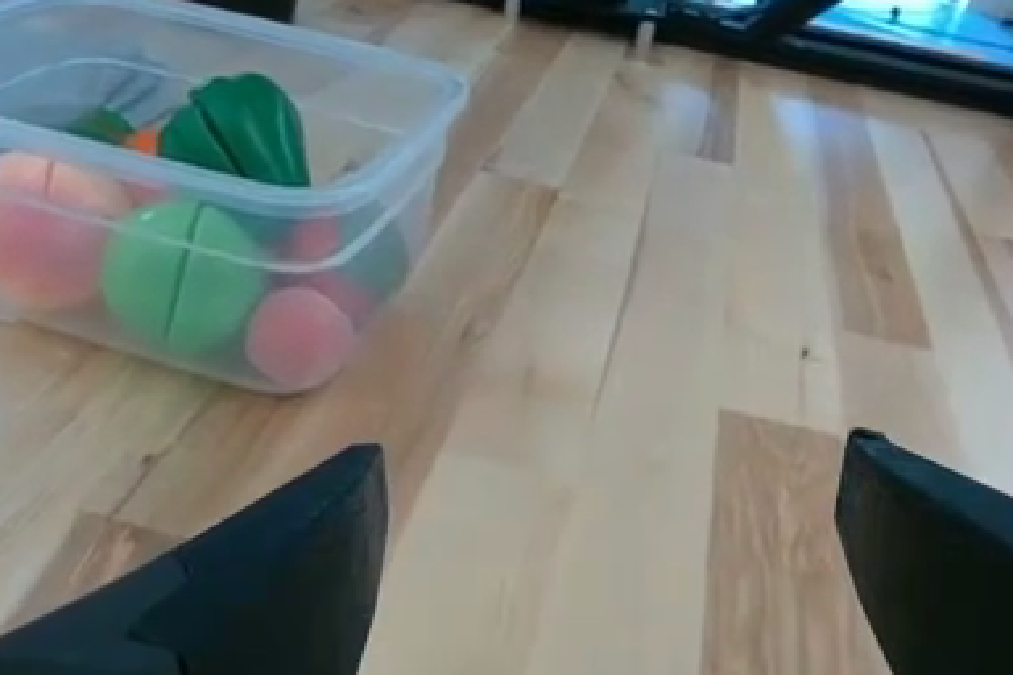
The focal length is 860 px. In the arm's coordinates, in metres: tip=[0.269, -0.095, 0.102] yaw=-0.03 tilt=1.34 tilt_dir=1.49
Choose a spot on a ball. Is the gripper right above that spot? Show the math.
Ball: pixel (30, 243)
Spot straight below the gripper: below the image
Error right in the image ~ -0.148 m
Error up in the image ~ 0.148 m
Image right, in the arm's axes = (cos(yaw), sin(yaw)) = (cos(-0.03), sin(-0.03)) = (1.000, -0.030)
Image up, in the arm's axes = (-sin(yaw), cos(yaw)) = (0.030, 1.000)
Move = error right * image right + error up * image up = -0.148 * (1.000, -0.030) + 0.148 * (0.030, 1.000) = (-0.144, 0.152) m
Target = tip + move = (0.269, -0.095) + (-0.144, 0.152) = (0.125, 0.057) m
Length of the move = sqrt((-0.144)**2 + 0.152**2) = 0.209 m
Lined up (within 0.02 m)? 0.209 >= 0.02, so no
